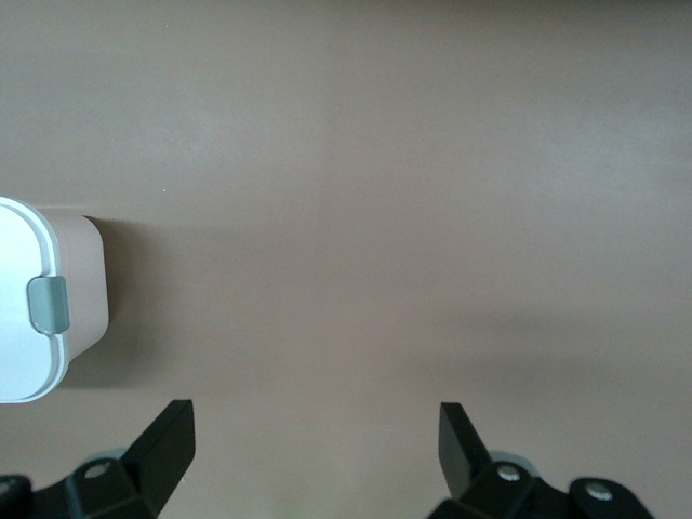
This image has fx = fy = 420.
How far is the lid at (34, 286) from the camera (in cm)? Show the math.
Actual size ≈ 21.5 cm
Edge pixels: (34, 210), (34, 399)
Apparent size = 399 - 210 = 189 px
Distance from the camera = focal length × actual size / apparent size = 420 × 21.5 / 189 = 47.8 cm
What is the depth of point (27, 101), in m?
0.574
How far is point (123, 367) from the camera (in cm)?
62.7
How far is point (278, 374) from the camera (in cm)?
62.6
